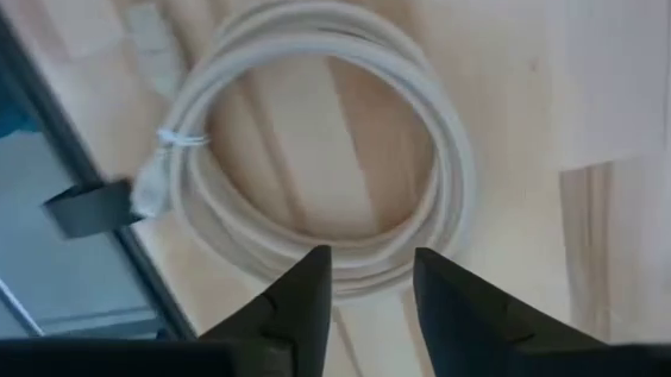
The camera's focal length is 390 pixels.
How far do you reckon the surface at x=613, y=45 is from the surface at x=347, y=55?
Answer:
10.5 cm
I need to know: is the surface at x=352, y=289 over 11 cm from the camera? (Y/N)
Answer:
Y
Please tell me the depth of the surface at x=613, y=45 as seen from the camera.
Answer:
15.3 cm
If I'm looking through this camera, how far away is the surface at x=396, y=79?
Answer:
16.6 cm
